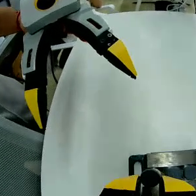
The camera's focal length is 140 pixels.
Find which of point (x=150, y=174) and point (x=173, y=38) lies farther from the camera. point (x=173, y=38)
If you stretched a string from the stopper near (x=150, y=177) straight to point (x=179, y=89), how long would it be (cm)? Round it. 20 cm
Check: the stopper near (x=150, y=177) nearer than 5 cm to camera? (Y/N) N
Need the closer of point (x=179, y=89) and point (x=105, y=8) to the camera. point (x=179, y=89)
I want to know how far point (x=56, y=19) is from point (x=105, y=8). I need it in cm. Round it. 95 cm
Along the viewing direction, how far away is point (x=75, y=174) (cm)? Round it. 22 cm
